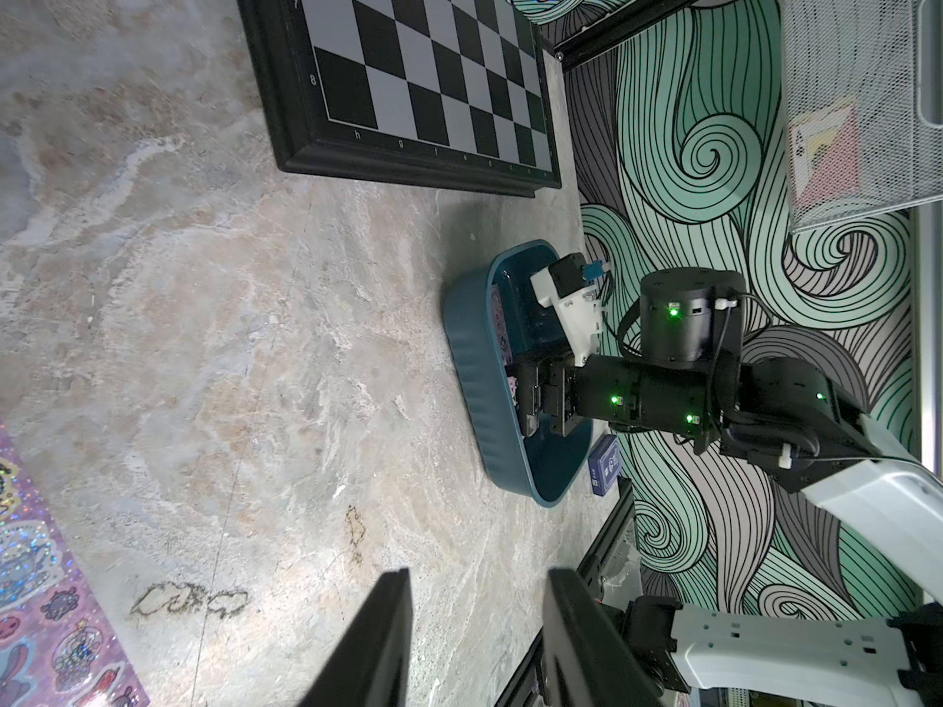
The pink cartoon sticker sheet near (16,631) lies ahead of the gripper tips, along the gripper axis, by 38 millimetres.
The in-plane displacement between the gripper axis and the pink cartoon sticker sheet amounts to 195 millimetres left and 82 millimetres down.
